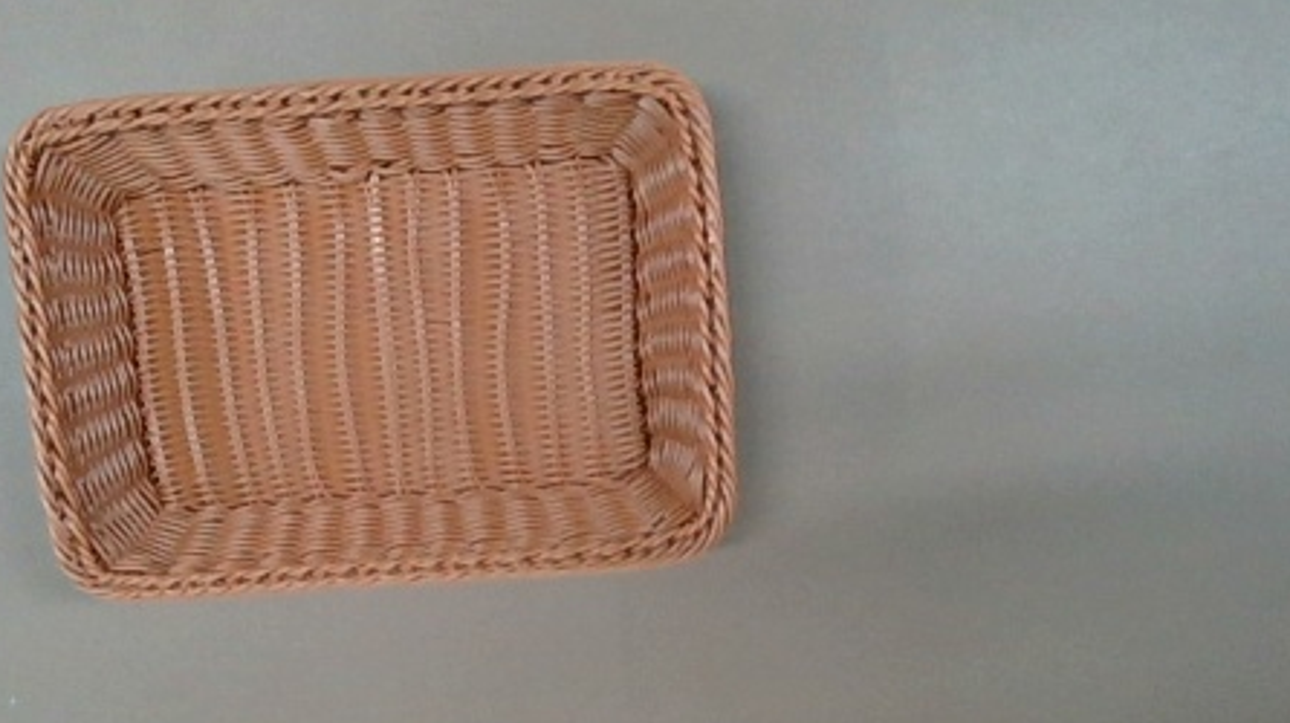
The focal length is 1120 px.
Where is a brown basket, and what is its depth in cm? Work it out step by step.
Pixel: (374, 328)
Opposite edges: (25, 354), (723, 308)
Size in pixels = sqrt((723 - 25)^2 + (354 - 308)^2) = 700 px
Physical size: about 34.3 cm
Distance = focal length * physical size / size in pixels = 1120 * 34.3 / 700 = 54.9 cm
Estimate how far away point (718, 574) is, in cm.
62.8
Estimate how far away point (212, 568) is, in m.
0.57
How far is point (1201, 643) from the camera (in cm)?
63.4
